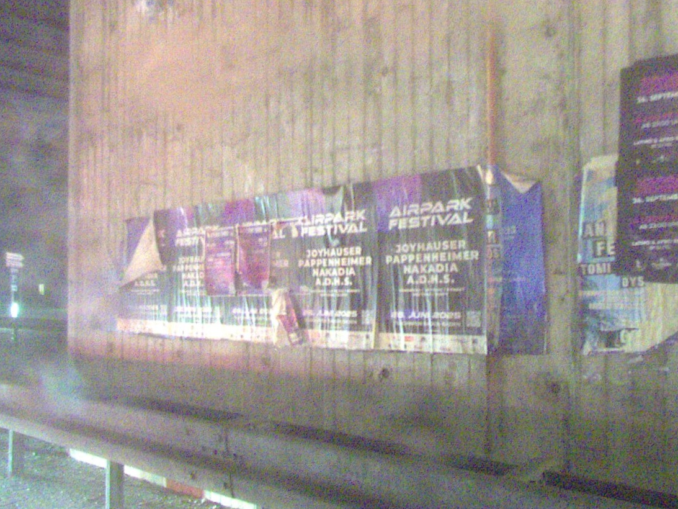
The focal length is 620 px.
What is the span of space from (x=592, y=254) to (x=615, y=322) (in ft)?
0.90

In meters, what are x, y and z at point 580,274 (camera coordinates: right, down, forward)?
(0.99, 0.08, 2.57)

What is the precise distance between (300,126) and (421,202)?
2.98 feet

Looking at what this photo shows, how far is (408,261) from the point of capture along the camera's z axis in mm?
3003

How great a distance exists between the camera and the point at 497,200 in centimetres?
277

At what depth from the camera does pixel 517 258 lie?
2763 mm

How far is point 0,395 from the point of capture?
8.14 metres

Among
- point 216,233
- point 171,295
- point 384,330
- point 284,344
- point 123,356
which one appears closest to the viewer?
point 384,330

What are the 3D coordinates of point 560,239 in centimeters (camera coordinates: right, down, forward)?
(93, -6, 263)

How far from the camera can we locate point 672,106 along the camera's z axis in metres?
2.35

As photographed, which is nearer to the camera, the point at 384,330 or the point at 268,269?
the point at 384,330

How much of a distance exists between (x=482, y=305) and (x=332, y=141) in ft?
3.94

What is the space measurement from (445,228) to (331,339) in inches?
34.0

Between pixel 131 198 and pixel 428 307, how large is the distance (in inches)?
101

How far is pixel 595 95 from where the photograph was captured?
2.53 metres

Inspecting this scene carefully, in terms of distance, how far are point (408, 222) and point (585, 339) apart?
0.96 meters

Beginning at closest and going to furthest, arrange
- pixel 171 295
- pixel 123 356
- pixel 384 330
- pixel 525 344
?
pixel 525 344
pixel 384 330
pixel 171 295
pixel 123 356

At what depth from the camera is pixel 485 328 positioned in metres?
2.74

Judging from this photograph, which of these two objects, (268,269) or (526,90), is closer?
(526,90)

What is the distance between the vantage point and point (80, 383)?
915cm

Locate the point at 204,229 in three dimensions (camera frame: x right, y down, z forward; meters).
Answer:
(-0.86, -0.15, 3.94)

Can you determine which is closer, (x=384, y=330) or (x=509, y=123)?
(x=509, y=123)

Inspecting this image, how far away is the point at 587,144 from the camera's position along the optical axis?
8.36 feet
